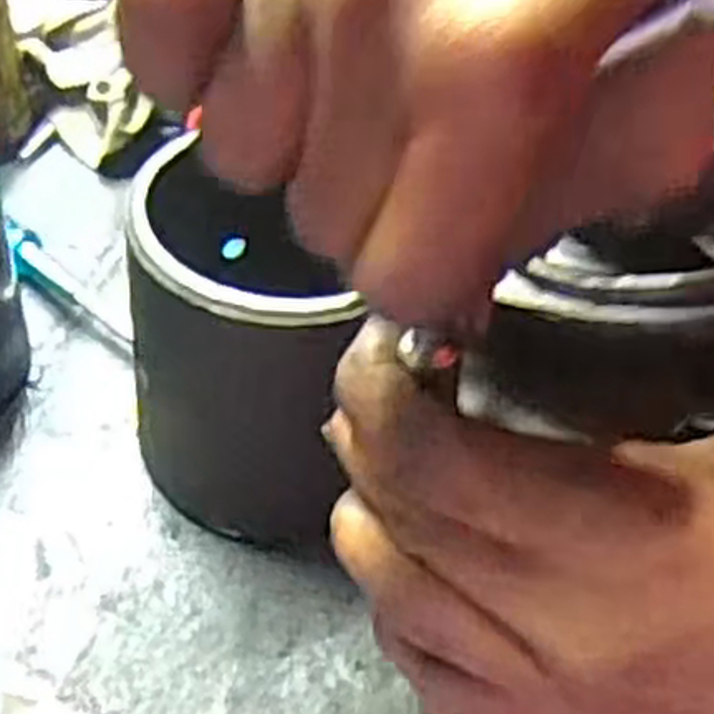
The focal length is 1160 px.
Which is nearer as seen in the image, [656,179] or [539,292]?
[656,179]

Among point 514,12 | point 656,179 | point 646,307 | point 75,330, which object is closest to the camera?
point 514,12

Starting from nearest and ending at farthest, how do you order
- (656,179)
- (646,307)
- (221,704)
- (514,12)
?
(514,12)
(656,179)
(646,307)
(221,704)

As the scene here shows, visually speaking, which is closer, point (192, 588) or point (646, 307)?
point (646, 307)

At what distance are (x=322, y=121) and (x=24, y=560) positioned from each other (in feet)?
0.965

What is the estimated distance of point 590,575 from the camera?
218 mm

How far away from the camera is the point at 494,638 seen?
0.789 feet

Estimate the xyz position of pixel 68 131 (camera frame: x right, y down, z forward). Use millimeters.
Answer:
(-156, -122, 623)

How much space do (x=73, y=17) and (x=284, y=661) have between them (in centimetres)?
40.4

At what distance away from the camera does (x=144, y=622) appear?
426 mm

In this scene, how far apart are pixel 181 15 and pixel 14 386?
0.326 m

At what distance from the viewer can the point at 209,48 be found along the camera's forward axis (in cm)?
19.1

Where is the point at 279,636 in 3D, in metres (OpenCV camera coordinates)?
(-0.029, 0.103, 0.425)

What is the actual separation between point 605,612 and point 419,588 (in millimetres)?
46

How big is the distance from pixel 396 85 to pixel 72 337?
0.373 metres

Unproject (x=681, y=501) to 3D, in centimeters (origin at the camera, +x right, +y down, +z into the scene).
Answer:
(6.0, 2.7, 21.6)

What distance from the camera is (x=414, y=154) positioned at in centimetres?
18.5

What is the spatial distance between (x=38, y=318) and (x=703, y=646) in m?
0.384

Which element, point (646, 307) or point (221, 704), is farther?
point (221, 704)

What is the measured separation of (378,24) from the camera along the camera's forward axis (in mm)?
177

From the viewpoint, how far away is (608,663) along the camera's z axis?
21.9cm

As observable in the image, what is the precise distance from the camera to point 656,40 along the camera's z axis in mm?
196

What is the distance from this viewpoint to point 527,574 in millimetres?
229
